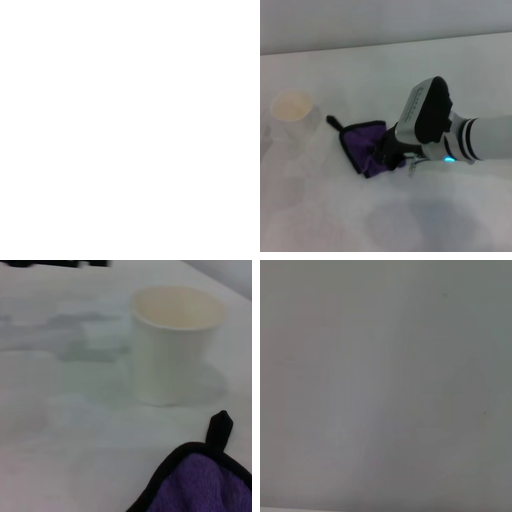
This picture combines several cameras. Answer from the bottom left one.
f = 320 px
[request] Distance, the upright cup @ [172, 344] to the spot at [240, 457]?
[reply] Close to 11.2 cm.
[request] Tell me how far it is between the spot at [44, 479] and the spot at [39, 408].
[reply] I get 7.4 cm.
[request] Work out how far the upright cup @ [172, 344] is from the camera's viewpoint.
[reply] Around 25.0 cm.
